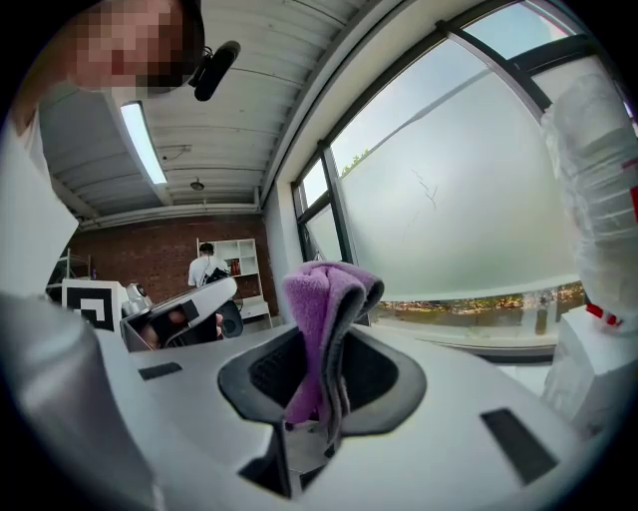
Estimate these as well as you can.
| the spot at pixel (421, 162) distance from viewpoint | 788 mm |
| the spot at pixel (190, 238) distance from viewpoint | 2204 mm |
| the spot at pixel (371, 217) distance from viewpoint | 1219 mm |
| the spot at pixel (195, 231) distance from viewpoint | 2268 mm |
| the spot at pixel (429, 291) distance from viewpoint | 865 mm |
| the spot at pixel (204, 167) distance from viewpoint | 1711 mm |
